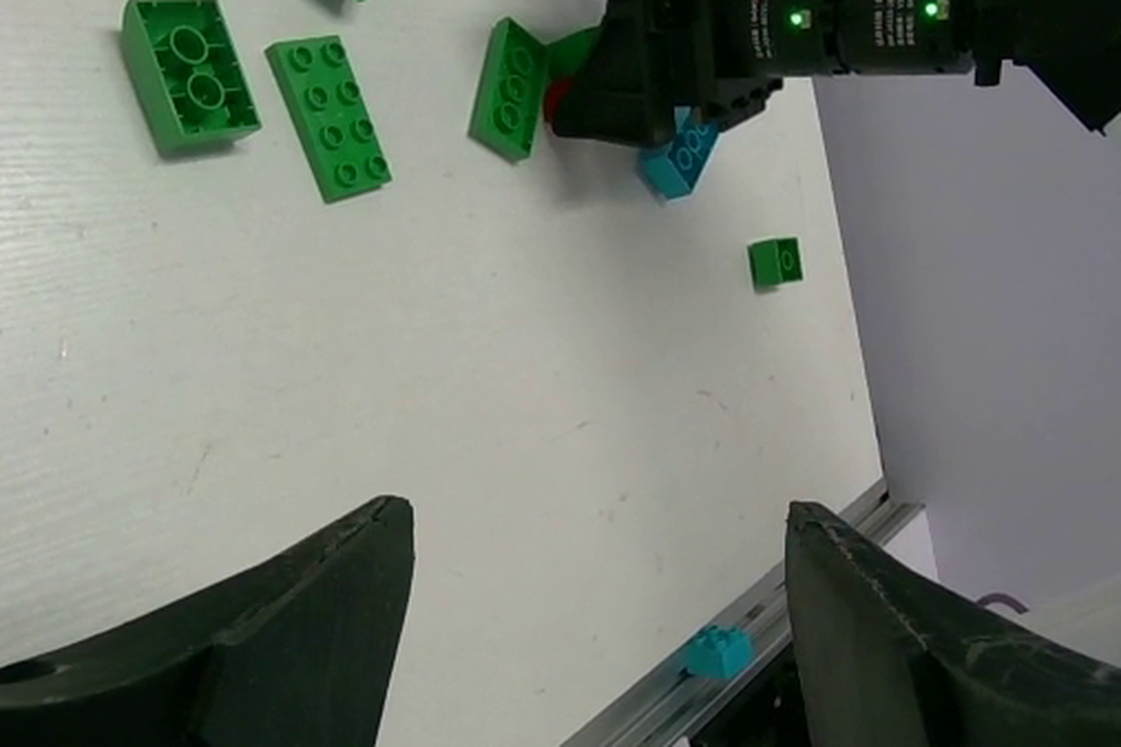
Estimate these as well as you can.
**Question:** Moving the center of a region of interest from the green lego at [312, 69] over to the small green brick at [772, 257], is the horizontal move to the right or left?
**Answer:** right

**Question:** For a person facing the camera, which one is on their left, the green lego at [312, 69] or the small green brick at [772, 257]?
**Answer:** the small green brick

